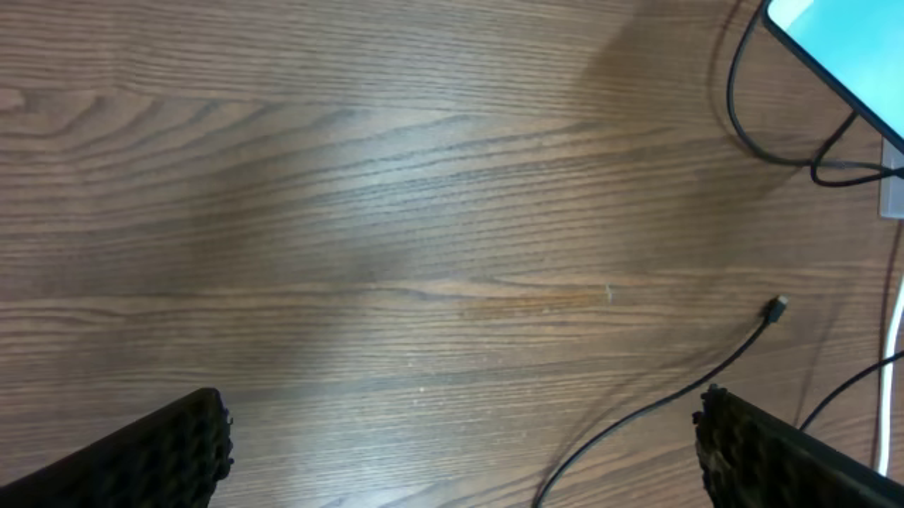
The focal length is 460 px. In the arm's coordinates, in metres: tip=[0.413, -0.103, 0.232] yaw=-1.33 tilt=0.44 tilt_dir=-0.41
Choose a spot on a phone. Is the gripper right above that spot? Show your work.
Phone: pixel (842, 34)
Where the gripper would land: (358, 265)
Offset right in the picture ≈ 0.203 m
Offset up in the picture ≈ 0.122 m
Picture right, in the arm's axes = (cos(yaw), sin(yaw)) = (cos(-1.33), sin(-1.33)) = (0.238, -0.971)
Picture up, in the arm's axes = (-sin(yaw), cos(yaw)) = (0.971, 0.238)
Move = offset right × picture right + offset up × picture up = 0.203 × (0.238, -0.971) + 0.122 × (0.971, 0.238) = (0.167, -0.168) m
Target = tip + move = (0.413, -0.103) + (0.167, -0.168) = (0.580, -0.271) m
Distance to move = √(0.167² + (-0.168)²) = 0.237 m
Lined up (within 0.02 m)? 0.237 ≥ 0.02, so no
